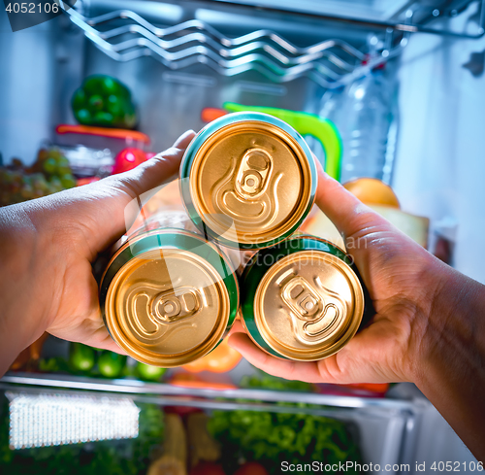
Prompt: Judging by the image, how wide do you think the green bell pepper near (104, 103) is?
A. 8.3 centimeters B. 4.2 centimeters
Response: A

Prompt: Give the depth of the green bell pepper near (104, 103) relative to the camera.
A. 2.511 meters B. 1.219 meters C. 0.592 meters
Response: C

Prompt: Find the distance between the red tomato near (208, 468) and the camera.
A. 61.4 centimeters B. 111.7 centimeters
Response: A

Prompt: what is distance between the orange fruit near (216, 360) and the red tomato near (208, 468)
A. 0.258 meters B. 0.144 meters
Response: B

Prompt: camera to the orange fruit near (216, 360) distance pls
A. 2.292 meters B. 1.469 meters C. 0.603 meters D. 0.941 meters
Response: C

